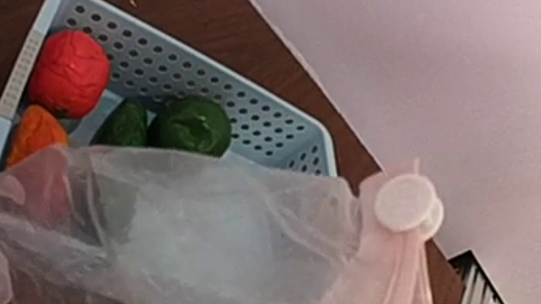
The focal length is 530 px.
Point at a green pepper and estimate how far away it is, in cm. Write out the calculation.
Pixel: (194, 123)
Edge pixels: (156, 118), (230, 130)
Apparent size = √((230 − 156)² + (130 − 118)²) = 75 px
True size ≈ 6.6 cm
Distance from the camera = focal length × true size / apparent size = 530 × 6.6 / 75 = 46.6 cm
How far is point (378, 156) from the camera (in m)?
0.769
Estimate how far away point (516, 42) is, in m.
0.608
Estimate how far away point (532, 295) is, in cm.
71.6
